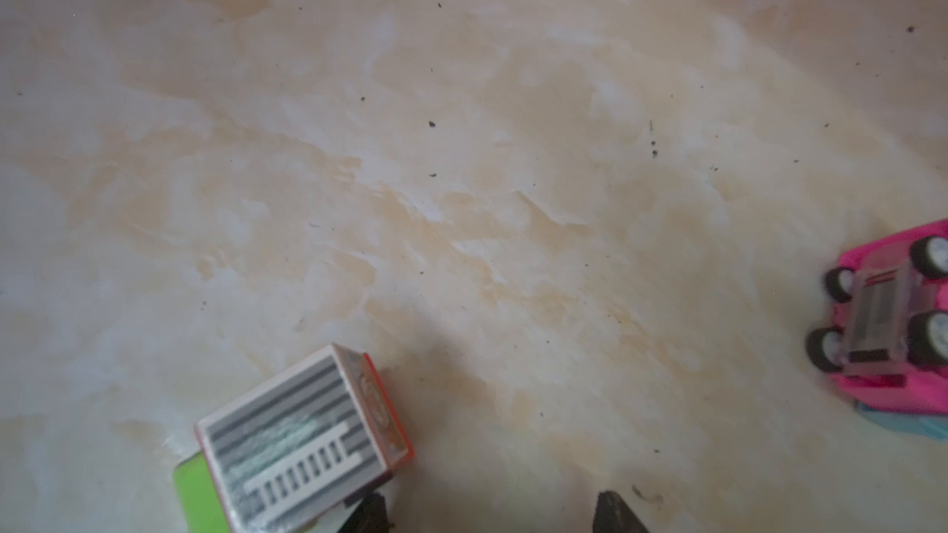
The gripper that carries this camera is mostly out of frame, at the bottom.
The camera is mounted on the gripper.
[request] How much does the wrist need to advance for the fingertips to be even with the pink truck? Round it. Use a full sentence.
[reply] Measured along the approach axis, the fingertips are short of the pink truck by 3cm.
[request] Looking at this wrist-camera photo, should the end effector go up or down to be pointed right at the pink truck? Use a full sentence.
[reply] From the wrist cam's viewpoint, getting the tool on the pink truck means going up.
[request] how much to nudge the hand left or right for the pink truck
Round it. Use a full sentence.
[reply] The horizontal offset in the image from the tool tip to the pink truck is 11cm right.
